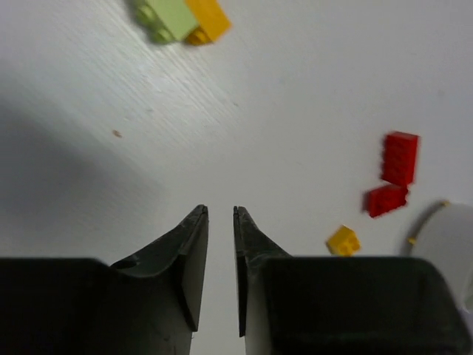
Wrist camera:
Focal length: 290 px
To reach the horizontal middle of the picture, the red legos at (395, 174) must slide left.
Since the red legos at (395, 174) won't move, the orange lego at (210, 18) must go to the right in the image to meet it.
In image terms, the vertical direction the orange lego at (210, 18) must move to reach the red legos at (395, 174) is down.
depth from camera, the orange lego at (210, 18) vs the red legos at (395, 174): closer
